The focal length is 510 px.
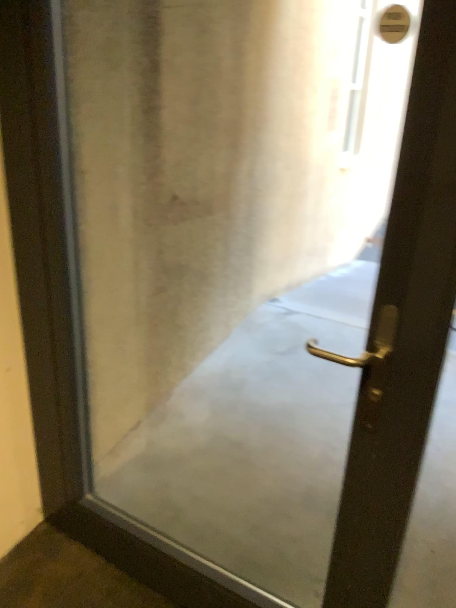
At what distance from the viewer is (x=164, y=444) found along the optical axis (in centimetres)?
238

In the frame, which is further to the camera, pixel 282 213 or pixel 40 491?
pixel 282 213

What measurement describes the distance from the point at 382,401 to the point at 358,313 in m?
2.56

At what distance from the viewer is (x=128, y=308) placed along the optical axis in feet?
6.89

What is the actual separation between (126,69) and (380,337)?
134 cm

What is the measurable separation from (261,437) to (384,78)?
2.18 m

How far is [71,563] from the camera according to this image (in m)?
1.76

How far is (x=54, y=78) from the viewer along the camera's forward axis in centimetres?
130

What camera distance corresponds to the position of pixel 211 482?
217cm

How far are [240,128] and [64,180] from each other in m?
1.98

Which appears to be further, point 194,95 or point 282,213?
point 282,213

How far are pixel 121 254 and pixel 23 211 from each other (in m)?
0.59

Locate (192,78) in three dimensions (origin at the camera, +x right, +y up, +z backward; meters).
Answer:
(-0.17, 1.06, -2.49)

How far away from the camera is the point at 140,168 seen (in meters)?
2.09

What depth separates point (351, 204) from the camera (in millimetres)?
3254

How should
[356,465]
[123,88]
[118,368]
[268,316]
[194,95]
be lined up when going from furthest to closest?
[268,316], [194,95], [118,368], [123,88], [356,465]

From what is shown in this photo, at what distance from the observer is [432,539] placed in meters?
1.95

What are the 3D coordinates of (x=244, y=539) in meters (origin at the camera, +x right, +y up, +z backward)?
(0.06, -0.89, -1.89)

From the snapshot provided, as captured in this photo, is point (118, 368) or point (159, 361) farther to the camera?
point (159, 361)

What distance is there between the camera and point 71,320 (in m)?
1.55

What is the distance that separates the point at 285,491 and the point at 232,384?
86 cm

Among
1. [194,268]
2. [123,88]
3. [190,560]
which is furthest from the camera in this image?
[194,268]

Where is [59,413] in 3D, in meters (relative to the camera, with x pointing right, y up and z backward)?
(-0.55, -0.38, -1.67)
